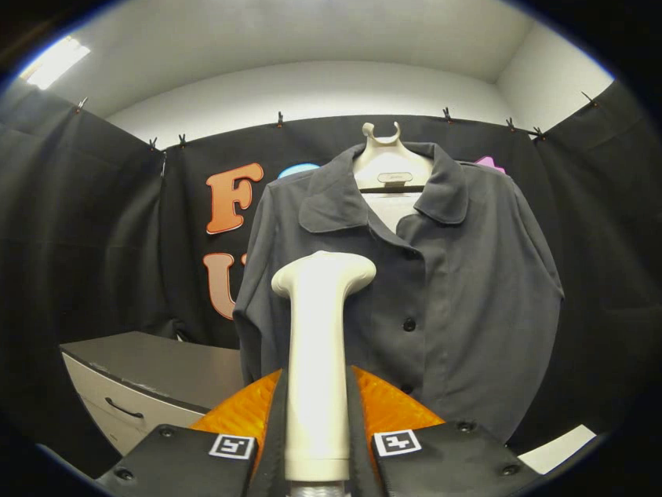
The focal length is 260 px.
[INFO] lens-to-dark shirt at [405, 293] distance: 28.7 cm
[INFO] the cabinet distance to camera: 30.9 cm
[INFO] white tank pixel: no white tank in this image
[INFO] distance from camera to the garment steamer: 11.1 cm
